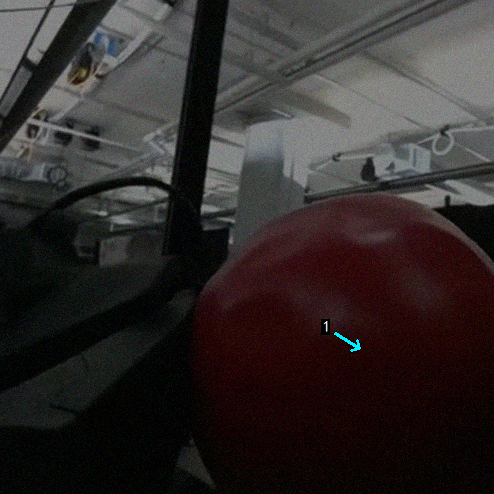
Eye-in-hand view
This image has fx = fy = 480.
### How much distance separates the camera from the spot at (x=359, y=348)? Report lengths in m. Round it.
0.08

